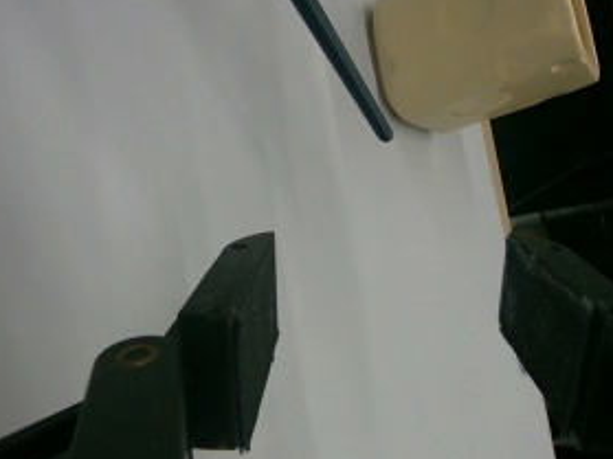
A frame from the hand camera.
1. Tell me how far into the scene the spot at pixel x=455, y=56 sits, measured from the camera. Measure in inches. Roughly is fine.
10 in
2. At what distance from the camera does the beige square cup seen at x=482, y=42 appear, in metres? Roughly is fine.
0.24 m
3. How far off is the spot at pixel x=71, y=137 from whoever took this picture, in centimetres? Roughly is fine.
14 cm
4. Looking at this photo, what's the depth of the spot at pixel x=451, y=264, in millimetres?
320 mm
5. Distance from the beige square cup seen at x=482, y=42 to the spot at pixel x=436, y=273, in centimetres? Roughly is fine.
14 cm
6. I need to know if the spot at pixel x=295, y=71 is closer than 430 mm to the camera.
yes
